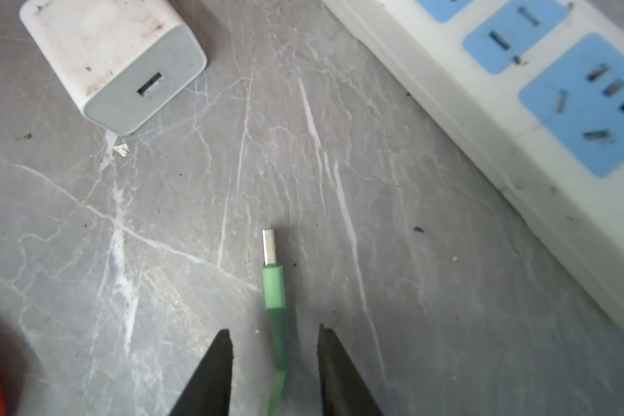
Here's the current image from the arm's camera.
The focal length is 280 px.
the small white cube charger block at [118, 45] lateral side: left
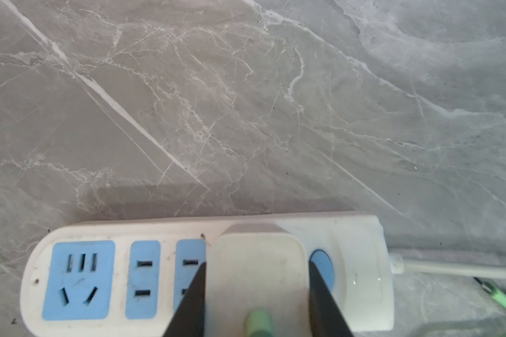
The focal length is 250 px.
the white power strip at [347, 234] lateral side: right
